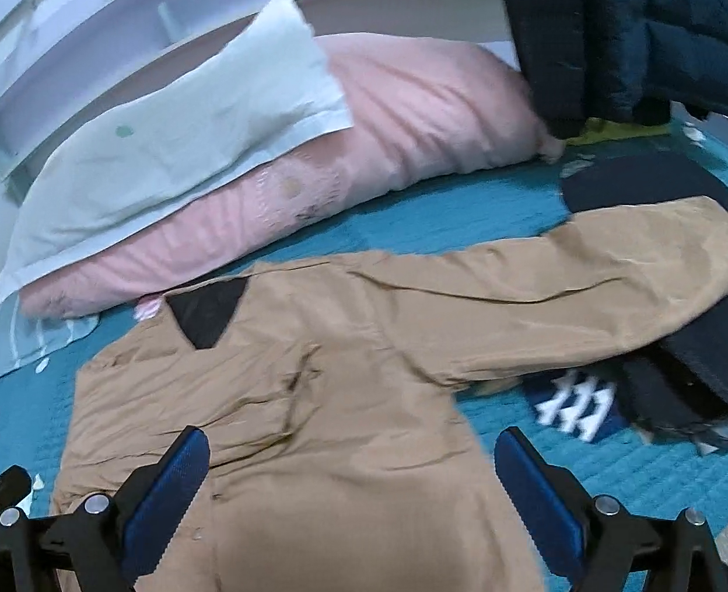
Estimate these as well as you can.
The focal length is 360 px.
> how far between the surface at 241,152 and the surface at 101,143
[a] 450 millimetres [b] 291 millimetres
b
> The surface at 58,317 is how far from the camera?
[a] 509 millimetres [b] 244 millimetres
a
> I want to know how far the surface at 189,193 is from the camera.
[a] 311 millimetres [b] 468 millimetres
b
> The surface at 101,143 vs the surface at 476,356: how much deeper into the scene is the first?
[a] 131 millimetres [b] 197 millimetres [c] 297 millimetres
b
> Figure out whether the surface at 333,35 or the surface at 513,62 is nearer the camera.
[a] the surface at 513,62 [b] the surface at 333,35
b
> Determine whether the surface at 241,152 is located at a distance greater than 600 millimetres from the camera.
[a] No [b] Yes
a
